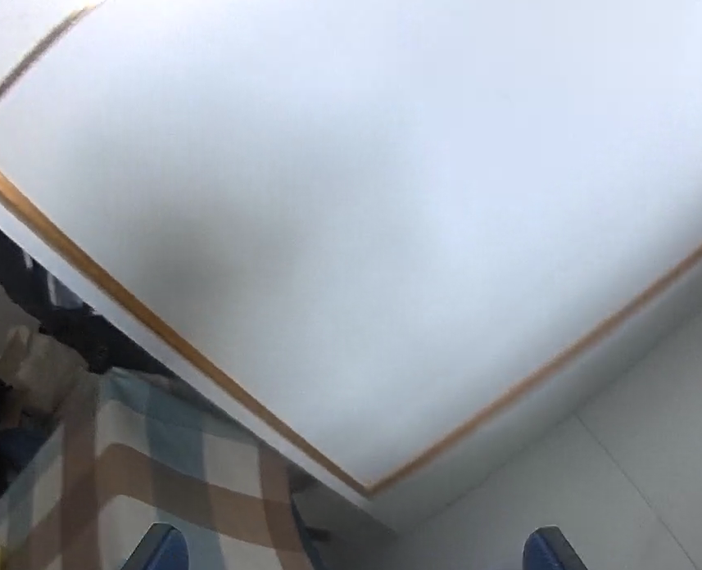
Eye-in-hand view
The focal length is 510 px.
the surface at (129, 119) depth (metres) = 0.30
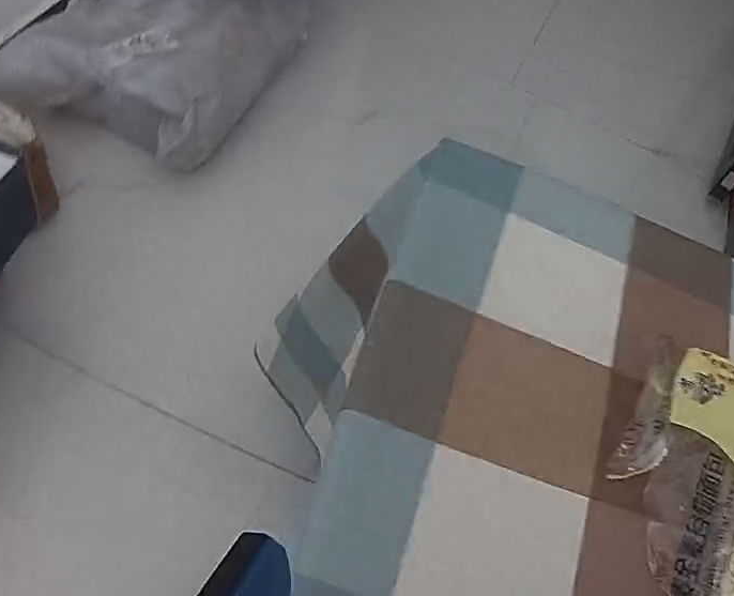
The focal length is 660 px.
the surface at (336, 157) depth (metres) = 0.93
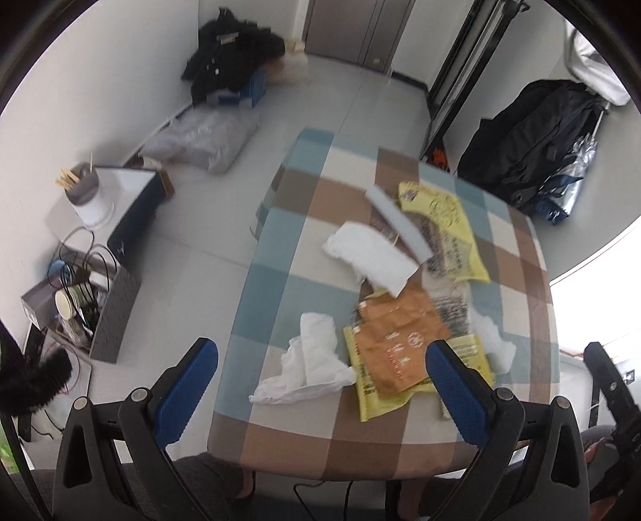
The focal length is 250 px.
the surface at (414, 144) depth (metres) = 1.02
